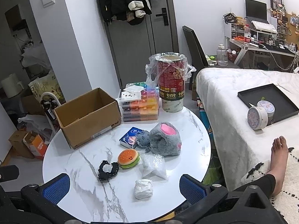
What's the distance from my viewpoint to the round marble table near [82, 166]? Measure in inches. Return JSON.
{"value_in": 20.2}
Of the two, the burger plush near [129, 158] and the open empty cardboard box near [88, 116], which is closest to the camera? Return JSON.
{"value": "burger plush"}
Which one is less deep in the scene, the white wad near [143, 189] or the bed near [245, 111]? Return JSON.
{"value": "white wad"}
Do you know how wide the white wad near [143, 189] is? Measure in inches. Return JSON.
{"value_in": 1.8}
